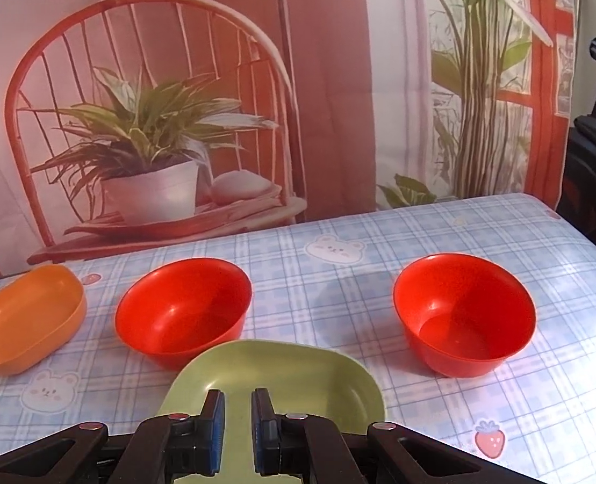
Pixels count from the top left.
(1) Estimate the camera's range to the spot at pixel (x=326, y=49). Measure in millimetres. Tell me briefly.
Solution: Roughly 489 mm.
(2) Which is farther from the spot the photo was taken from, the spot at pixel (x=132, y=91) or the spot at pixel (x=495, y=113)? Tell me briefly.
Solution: Looks like the spot at pixel (x=495, y=113).
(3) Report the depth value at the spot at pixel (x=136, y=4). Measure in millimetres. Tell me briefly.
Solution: 407 mm, roughly.
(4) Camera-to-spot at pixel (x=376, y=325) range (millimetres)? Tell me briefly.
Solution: It's roughly 340 mm from the lens.
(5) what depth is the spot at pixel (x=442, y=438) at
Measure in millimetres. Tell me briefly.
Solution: Maybe 245 mm.
